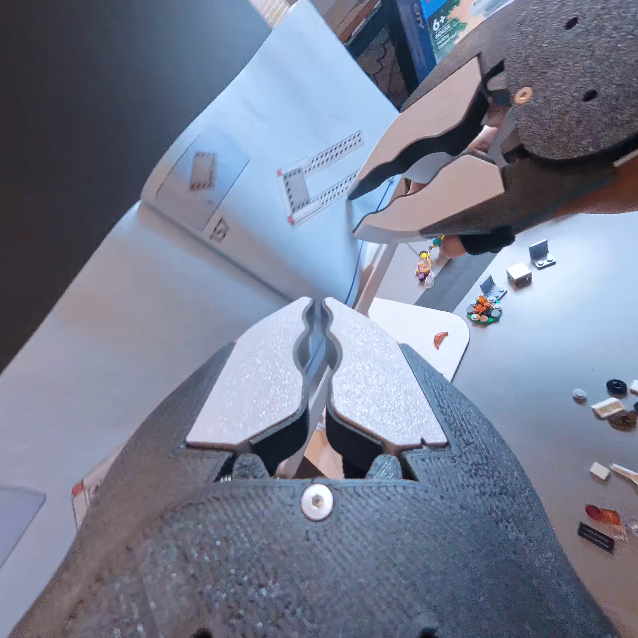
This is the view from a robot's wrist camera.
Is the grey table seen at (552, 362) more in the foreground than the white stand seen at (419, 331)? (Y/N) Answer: Y
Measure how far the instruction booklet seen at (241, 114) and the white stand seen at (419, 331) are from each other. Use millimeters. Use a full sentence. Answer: The distance from the instruction booklet seen at (241, 114) to the white stand seen at (419, 331) is 269 millimetres.
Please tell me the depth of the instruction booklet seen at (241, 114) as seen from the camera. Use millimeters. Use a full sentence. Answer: The z-distance from the camera to the instruction booklet seen at (241, 114) is 145 millimetres.
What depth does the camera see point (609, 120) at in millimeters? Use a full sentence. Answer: The estimated depth of point (609, 120) from the camera is 92 millimetres.
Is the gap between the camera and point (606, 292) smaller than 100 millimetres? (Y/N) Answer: N
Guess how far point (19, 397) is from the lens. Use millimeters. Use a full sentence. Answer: Point (19, 397) lies at roughly 119 millimetres from the camera.
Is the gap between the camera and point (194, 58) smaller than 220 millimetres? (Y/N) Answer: Y
